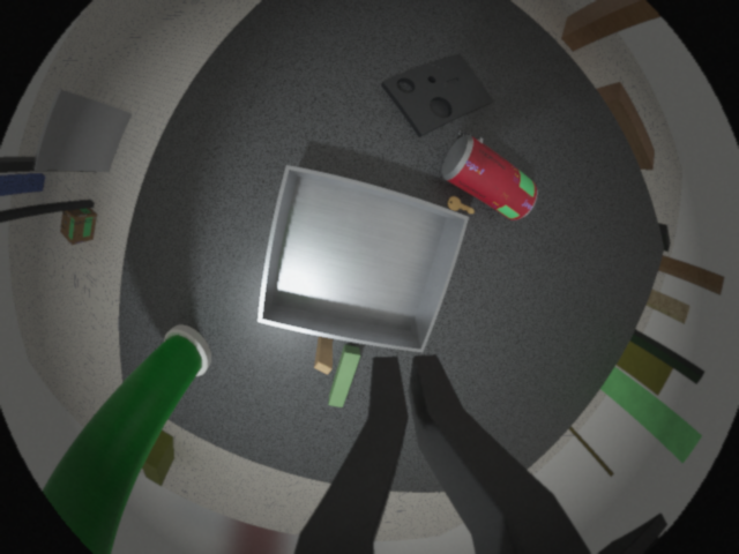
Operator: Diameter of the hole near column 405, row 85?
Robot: roughly 25 millimetres
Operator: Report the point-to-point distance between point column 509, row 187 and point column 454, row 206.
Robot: roughly 82 millimetres
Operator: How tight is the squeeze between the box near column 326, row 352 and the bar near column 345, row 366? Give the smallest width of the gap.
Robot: roughly 20 millimetres
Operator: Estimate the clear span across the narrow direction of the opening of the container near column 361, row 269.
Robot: roughly 169 millimetres
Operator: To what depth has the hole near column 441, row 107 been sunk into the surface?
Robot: roughly 12 millimetres
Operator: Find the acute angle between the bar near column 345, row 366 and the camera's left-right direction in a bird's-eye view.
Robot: roughly 73 deg
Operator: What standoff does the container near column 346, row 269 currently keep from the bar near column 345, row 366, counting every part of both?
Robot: roughly 39 millimetres
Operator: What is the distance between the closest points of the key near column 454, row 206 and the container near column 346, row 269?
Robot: roughly 9 millimetres
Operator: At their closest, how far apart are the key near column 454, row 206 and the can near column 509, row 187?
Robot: roughly 17 millimetres
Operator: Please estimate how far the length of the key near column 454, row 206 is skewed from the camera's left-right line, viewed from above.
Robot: roughly 17 deg
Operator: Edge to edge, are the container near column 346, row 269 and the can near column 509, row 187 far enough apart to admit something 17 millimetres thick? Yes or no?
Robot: yes
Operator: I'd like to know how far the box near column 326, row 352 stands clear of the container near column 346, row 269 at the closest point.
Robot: roughly 25 millimetres
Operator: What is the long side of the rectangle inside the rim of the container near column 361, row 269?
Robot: roughly 200 millimetres
